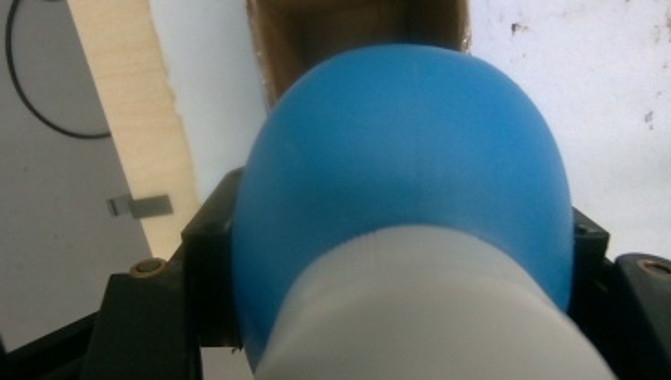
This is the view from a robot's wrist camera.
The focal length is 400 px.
Question: Tell me how far into the scene the bottle at [401, 170] sits, measured from the camera. Measure in centimetres. Number only.
Answer: 7.5

Question: Work out which of point [94, 291] and point [139, 50] is closer to the camera.
Answer: point [139, 50]

Question: What is the distance between the bottle at [401, 170] and point [125, 168], measured point to point, in centimetres? Number only.
Answer: 40.2

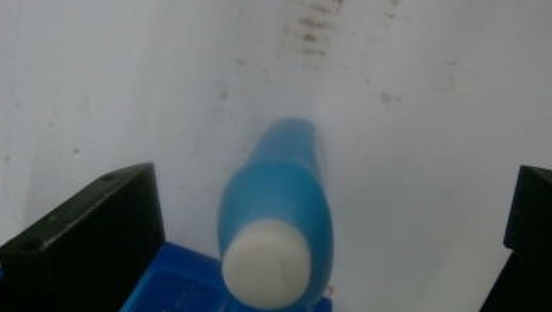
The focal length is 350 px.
Question: Tell me how far into the scene point [413, 298] sits, measured from the camera. Measure in centimetres. Number only.
Answer: 32.6

Question: Work out which of the bottle at [279, 212] and point [164, 170] is closer to the camera.
Answer: bottle at [279, 212]

Question: What is the distance between point [403, 26] and the bottle at [279, 212], measured point to point, in centimetres? Number only.
Answer: 21.7

